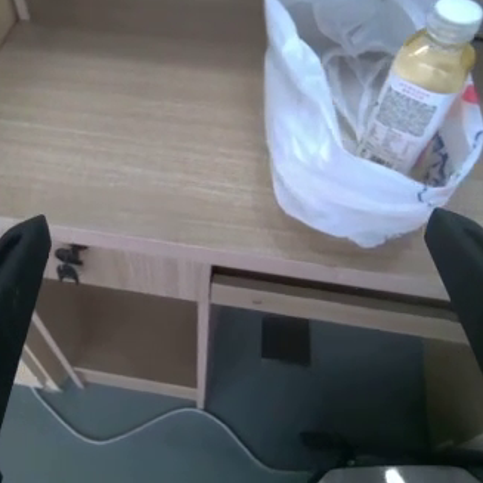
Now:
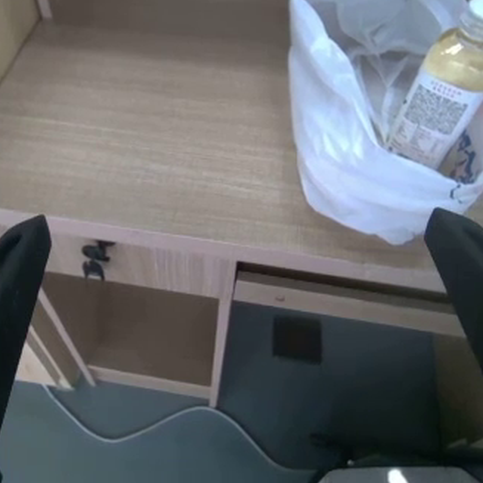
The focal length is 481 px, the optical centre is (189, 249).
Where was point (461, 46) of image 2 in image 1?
[429, 48]
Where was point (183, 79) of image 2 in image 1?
[160, 81]
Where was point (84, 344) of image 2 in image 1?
[70, 347]
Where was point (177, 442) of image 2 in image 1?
[165, 444]
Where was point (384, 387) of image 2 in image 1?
[372, 388]
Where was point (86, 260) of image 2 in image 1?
[60, 264]
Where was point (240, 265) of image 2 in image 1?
[214, 268]
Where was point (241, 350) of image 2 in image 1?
[229, 352]
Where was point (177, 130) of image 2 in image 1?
[152, 133]
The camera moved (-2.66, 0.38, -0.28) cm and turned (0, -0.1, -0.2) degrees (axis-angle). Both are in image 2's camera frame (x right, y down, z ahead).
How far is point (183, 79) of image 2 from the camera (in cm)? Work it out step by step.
Match in image 1: (160, 81)
Lens distortion: small
With the camera's turn undone = (160, 81) rotated by (0, 0.1, 0.2) degrees = (161, 81)
Parallax in x = 161 - 183 = -22 px
Pixels from centre = 161 - 189 = -28 px
Depth = (focal length * move right - pixels from centre * move ahead) / parallax = (481 * (-2.66) - (-28) * (-0.28)) / (-22) = (-1279.46 - 7.84) / (-22) = -1287.3 / (-22) = 58.5 cm
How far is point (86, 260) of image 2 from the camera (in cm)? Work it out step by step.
Match in image 1: (60, 264)
Lens distortion: small
With the camera's turn undone = (60, 264) rotated by (0, 0.1, 0.2) degrees = (61, 264)
Parallax in x = 61 - 86 = -25 px
Pixels from centre = 61 - 189 = -128 px
Depth = (focal length * move right - pixels from centre * move ahead) / parallax = (481 * (-2.66) - (-128) * (-0.28)) / (-25) = (-1279.46 - 35.84) / (-25) = -1315.3 / (-25) = 52.6 cm
